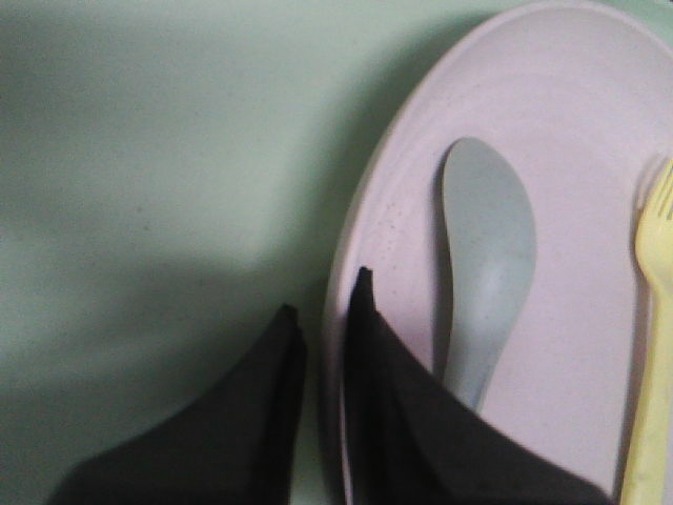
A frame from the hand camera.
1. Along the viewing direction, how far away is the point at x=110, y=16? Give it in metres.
0.115 metres
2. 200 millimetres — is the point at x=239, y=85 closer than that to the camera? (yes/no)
yes
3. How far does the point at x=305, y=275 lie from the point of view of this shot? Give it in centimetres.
13.8 centimetres
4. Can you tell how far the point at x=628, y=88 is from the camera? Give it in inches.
8.3 inches
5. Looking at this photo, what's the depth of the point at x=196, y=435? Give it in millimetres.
67 millimetres
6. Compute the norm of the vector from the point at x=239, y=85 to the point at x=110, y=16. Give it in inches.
1.2 inches
